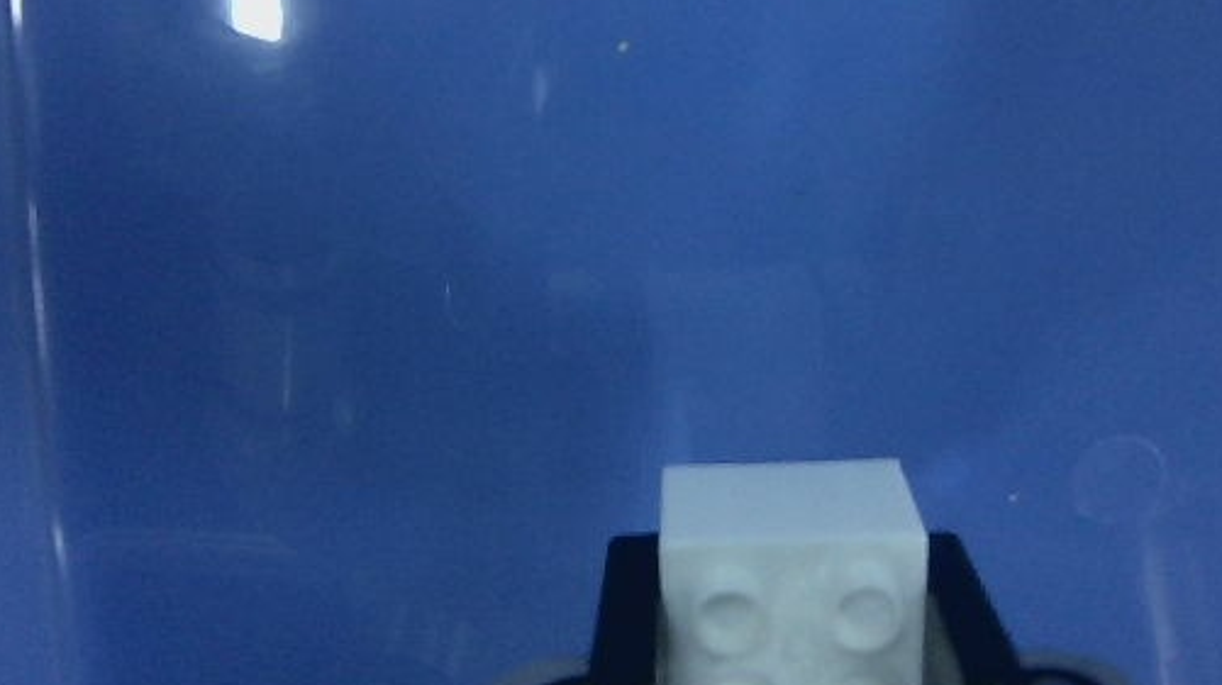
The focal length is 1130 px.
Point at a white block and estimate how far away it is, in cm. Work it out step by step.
Pixel: (793, 561)
Edge pixels: (667, 615), (923, 615)
Apparent size = 923 - 667 = 256 px
True size ≈ 2.9 cm
Depth = focal length × true size / apparent size = 1130 × 2.9 / 256 = 12.8 cm
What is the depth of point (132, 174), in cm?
16.4
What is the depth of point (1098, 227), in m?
0.176
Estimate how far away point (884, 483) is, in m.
0.139
